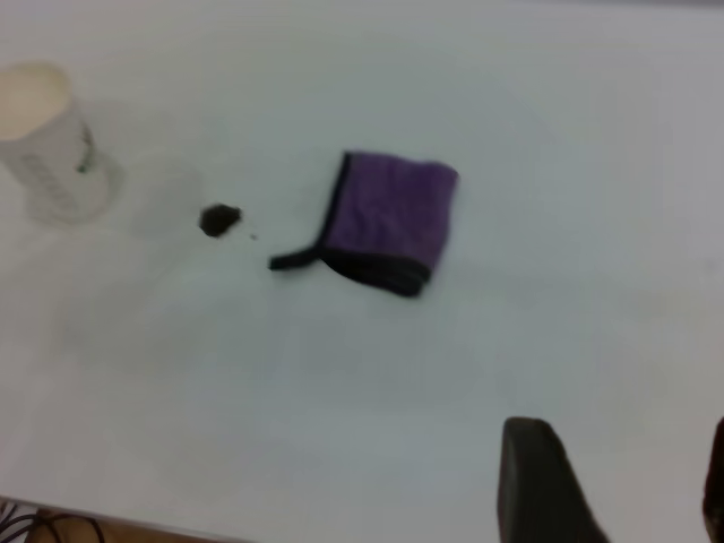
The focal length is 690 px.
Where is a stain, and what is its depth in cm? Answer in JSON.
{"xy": [218, 218], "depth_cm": 62.2}
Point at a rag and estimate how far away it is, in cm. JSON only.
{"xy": [390, 221], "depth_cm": 58.6}
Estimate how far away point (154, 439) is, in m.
0.516
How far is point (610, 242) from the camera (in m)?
0.577
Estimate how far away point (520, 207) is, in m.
0.603
